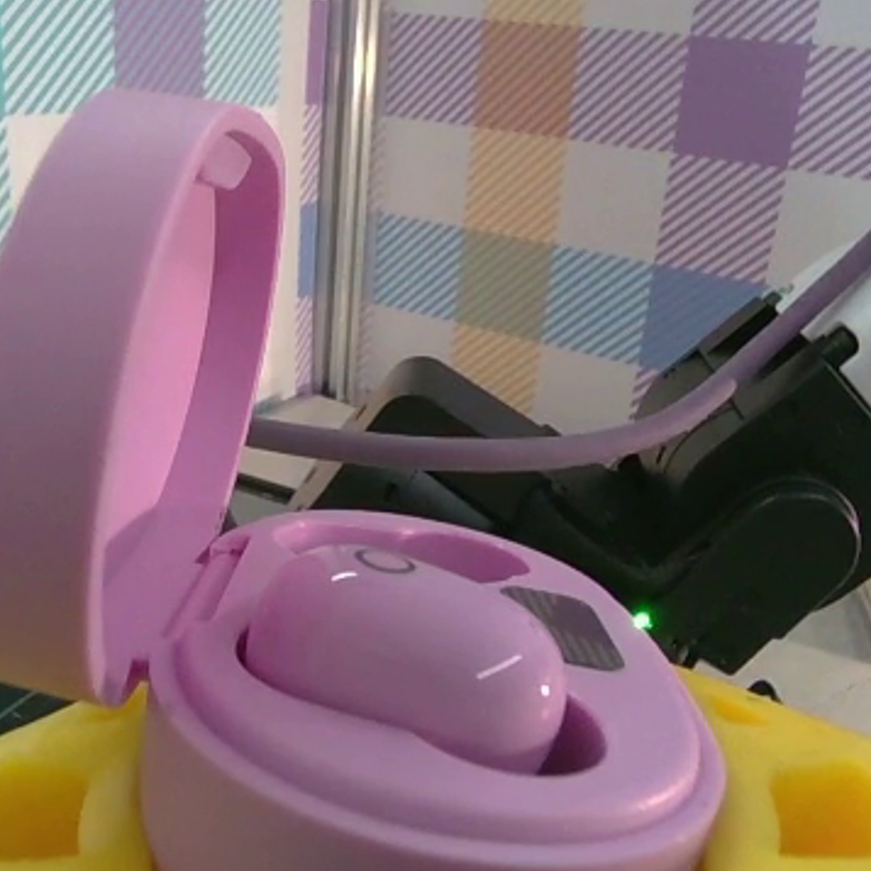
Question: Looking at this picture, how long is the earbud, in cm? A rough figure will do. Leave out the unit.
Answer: 2

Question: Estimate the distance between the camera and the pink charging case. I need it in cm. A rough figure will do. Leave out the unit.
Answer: 5

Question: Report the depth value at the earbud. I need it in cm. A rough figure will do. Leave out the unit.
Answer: 6

